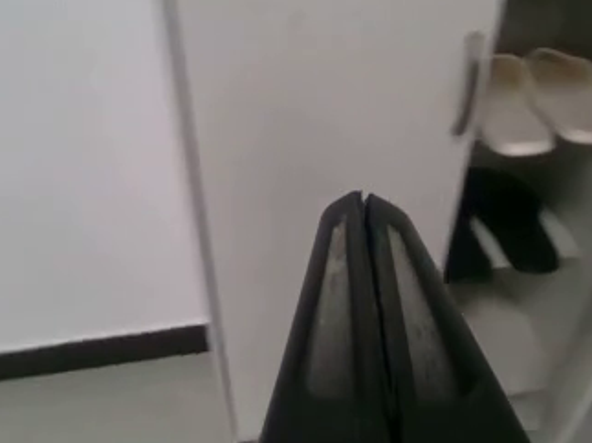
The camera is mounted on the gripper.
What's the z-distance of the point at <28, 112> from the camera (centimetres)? Its depth is about 66.6 cm.
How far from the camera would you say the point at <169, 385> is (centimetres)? The point at <169, 385> sits about 92.6 cm away.
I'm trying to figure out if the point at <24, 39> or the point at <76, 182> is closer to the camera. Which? The point at <24, 39>, it seems.
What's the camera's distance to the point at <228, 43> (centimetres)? The point at <228, 43> sits about 38.3 cm away.
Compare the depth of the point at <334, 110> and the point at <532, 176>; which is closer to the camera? Closer: the point at <334, 110>
